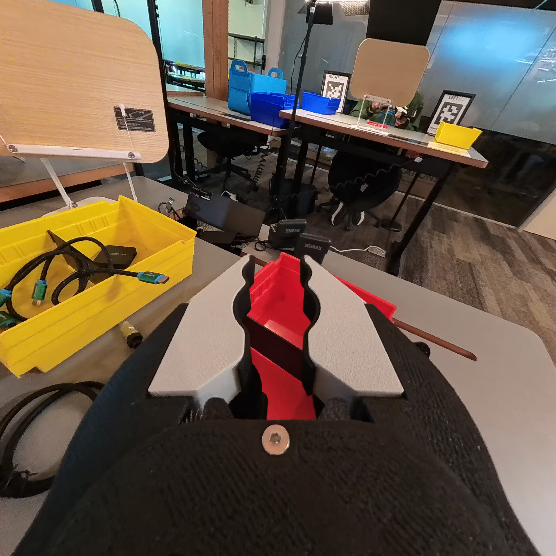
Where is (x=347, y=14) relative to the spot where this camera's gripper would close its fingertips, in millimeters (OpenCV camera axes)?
(334, -1247, 963)

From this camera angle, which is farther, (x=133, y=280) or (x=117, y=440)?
(x=133, y=280)

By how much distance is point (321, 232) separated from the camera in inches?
86.20

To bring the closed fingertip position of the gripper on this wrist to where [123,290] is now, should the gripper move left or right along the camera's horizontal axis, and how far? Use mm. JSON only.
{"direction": "left", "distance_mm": 231}

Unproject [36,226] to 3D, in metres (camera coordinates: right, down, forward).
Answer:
(-0.401, -0.085, 0.387)

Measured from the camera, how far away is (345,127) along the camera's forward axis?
1.366 meters

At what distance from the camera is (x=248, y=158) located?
11.642ft

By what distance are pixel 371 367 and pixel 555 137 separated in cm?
414.4

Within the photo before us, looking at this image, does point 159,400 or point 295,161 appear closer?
point 159,400

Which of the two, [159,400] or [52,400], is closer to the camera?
[159,400]

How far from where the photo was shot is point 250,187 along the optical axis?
7.356ft

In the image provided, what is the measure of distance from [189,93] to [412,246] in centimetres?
260.8

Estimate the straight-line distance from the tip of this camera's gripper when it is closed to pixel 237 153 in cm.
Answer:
264.3

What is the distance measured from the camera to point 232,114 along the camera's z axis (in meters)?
1.798

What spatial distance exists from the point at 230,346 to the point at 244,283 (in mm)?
36

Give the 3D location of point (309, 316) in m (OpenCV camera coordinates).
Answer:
(0.015, 0.018, 0.108)

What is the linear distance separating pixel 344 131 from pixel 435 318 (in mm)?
1288

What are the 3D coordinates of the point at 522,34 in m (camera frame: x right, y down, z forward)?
(2.371, -2.357, 2.261)

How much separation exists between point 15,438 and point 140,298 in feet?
0.670

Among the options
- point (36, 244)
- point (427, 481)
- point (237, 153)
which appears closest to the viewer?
point (427, 481)

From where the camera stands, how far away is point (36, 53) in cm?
40.3

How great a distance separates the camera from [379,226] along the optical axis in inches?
97.13

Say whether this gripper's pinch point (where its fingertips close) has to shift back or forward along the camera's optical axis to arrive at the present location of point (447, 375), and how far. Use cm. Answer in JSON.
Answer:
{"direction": "forward", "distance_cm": 25.2}

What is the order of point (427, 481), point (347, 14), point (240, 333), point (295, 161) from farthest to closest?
point (295, 161) → point (347, 14) → point (240, 333) → point (427, 481)

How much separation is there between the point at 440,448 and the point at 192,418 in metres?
0.060

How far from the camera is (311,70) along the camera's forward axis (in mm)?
3111

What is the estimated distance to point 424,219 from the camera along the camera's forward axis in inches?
111.11
